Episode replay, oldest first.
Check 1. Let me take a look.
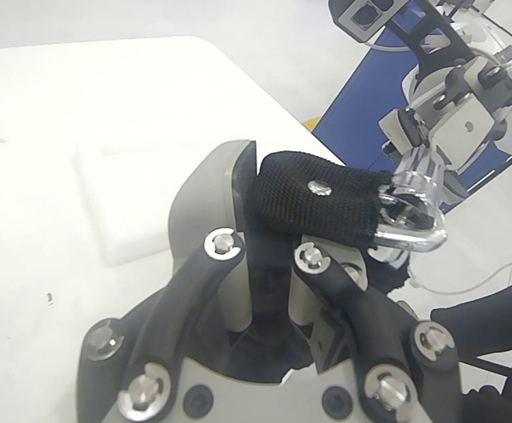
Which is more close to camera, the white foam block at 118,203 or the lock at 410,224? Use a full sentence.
In the comparison between the white foam block at 118,203 and the lock at 410,224, the closer to the camera is the lock.

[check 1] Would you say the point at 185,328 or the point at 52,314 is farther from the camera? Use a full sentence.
For the point at 185,328 versus the point at 52,314, the deeper object is the point at 52,314.

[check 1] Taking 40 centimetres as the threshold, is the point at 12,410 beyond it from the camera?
No

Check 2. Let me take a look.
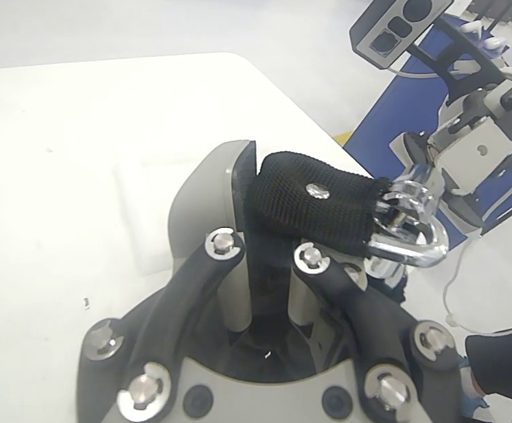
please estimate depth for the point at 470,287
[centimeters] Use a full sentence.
The point at 470,287 lies at roughly 165.2 centimetres from the camera.

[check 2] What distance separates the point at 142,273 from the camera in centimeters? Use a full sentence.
From the lens, the point at 142,273 is about 36.6 centimetres away.

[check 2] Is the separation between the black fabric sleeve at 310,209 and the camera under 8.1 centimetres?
No

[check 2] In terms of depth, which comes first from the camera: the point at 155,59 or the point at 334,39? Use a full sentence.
Weighing the point at 155,59 against the point at 334,39 for camera distance, the nearer is the point at 155,59.

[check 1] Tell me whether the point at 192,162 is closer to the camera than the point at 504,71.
No

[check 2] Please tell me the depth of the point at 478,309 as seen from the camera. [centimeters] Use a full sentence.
The camera sees the point at 478,309 at a depth of 156.9 centimetres.

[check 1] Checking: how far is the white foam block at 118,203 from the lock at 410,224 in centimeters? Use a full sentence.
The direct distance between the white foam block at 118,203 and the lock at 410,224 works out to 35.4 centimetres.

